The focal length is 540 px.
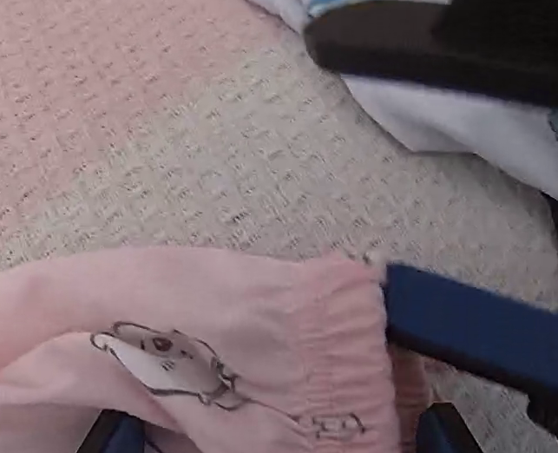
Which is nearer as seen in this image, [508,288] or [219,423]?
[219,423]

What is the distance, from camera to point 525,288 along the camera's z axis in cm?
15.1

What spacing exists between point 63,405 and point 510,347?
10.0cm

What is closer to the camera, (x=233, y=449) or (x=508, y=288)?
(x=233, y=449)

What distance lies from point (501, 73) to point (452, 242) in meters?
0.09

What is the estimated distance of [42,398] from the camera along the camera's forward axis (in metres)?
0.10

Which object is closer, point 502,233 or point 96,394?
point 96,394

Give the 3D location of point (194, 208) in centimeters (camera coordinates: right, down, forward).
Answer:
(-2.3, -0.5, 14.6)

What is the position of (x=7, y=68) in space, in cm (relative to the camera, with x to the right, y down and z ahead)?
(-8.9, -5.4, 15.5)

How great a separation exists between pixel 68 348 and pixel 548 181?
0.14 m

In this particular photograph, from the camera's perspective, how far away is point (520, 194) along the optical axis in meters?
0.16

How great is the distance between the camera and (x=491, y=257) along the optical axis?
153mm

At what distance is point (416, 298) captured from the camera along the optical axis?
4.68 inches

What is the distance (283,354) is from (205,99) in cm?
8.5

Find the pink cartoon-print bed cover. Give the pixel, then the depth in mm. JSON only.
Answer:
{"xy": [26, 25], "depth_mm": 161}

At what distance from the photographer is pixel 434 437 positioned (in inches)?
4.10

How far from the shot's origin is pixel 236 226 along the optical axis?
144 mm

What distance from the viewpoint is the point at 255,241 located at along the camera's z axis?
142mm
